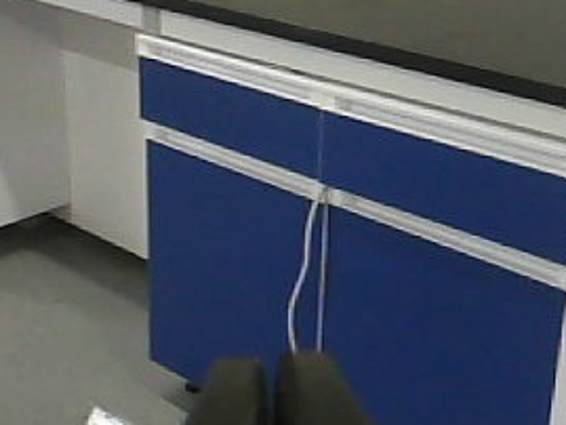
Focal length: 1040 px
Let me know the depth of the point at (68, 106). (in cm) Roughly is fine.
243 cm.
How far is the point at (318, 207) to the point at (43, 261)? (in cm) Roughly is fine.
106 cm.
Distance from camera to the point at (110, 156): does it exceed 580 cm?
No.
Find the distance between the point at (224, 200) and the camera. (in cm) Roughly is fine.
162 cm.
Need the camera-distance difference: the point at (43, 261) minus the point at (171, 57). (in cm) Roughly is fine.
76 cm.
